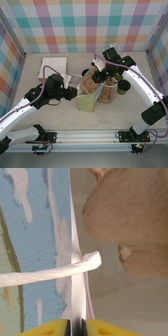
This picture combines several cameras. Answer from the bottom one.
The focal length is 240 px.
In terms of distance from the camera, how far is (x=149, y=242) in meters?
0.091

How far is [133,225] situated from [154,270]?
3.0 centimetres

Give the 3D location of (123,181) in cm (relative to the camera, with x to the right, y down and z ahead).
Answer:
(1.4, -2.6, 8.8)

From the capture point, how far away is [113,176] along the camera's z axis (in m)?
0.092

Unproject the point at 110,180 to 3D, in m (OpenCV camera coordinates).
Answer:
(0.010, -0.028, 0.093)

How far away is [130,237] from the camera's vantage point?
94mm

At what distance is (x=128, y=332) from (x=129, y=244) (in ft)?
0.118

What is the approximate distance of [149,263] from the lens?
10.8 centimetres

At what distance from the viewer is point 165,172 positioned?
0.248 ft

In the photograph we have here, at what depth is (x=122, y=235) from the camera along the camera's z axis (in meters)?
0.096

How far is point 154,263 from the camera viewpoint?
10.7 centimetres

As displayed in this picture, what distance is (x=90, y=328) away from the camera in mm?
81

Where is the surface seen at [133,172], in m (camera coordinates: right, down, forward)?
(0.017, -0.028, 0.085)

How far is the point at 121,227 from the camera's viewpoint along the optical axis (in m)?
0.094
